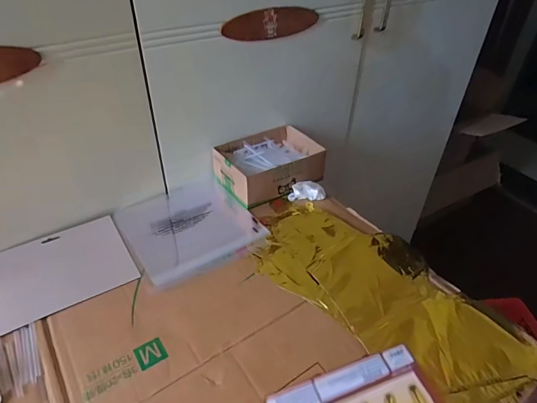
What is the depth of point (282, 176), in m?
0.70
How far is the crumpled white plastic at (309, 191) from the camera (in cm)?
72.0
